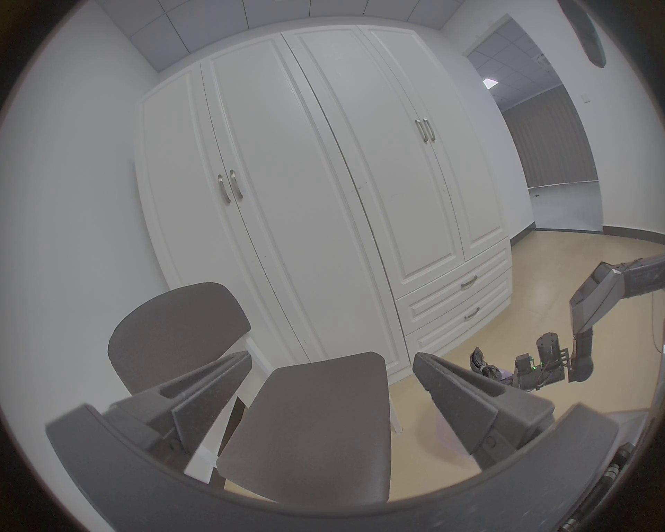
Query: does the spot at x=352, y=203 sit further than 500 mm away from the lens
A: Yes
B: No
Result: A
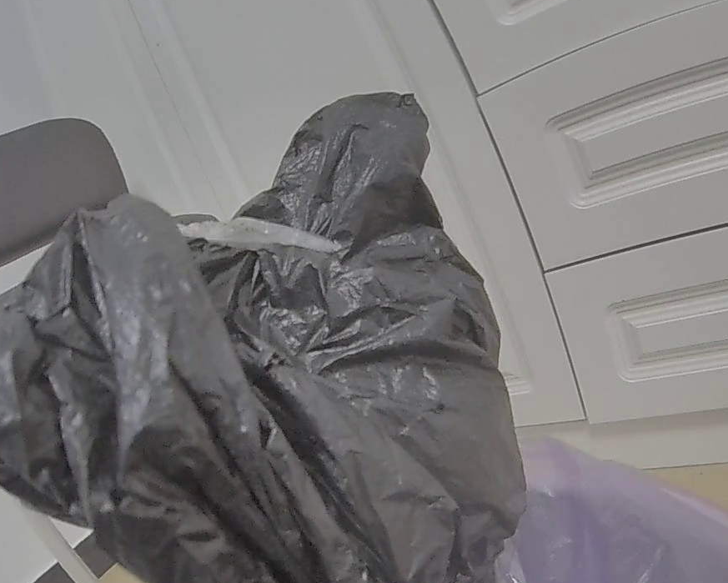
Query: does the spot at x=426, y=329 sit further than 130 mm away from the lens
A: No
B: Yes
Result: A
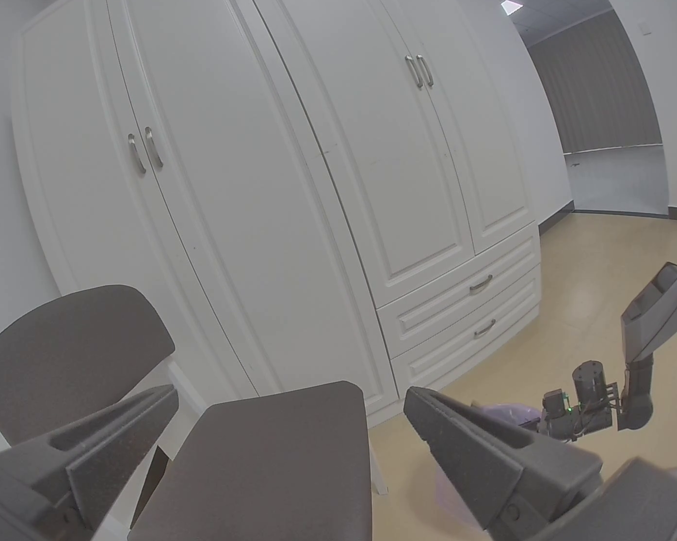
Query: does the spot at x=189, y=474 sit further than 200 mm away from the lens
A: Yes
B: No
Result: A
